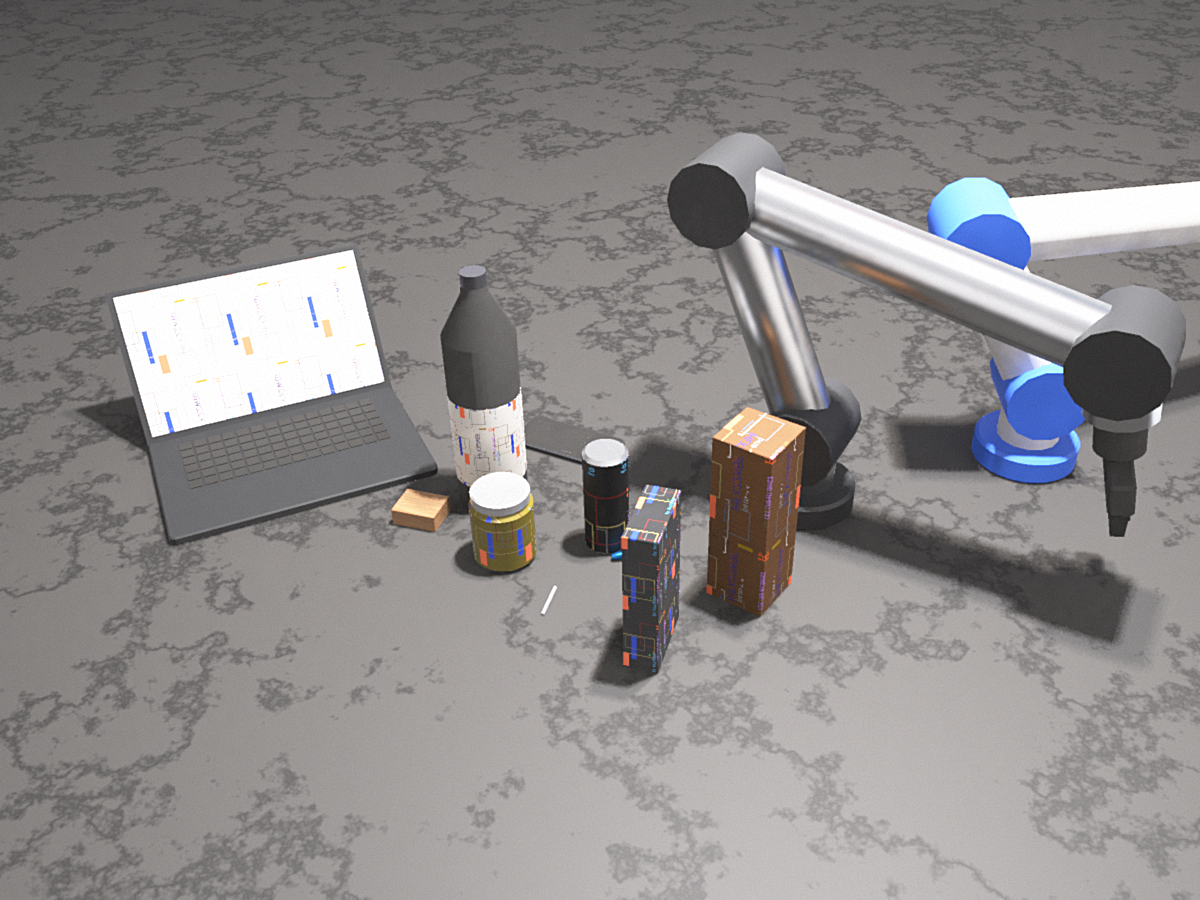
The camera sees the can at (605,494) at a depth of 1.29 metres.
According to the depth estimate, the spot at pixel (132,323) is 1.52 metres from the camera.
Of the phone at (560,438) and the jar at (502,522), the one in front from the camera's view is the jar.
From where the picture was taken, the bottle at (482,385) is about 1.31 metres away.
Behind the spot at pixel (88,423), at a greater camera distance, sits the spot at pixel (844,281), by 0.31 metres.
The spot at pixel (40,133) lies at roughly 2.64 metres from the camera.
